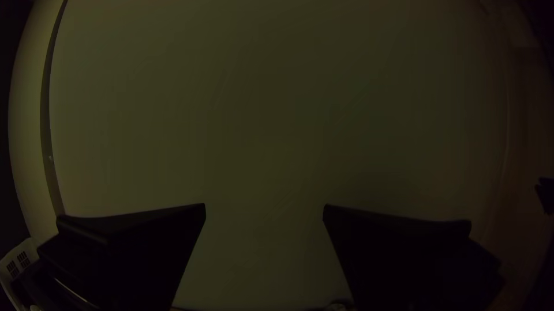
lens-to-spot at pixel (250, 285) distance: 19.9cm
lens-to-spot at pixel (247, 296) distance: 20.1cm
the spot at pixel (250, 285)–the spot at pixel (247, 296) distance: 2.1cm
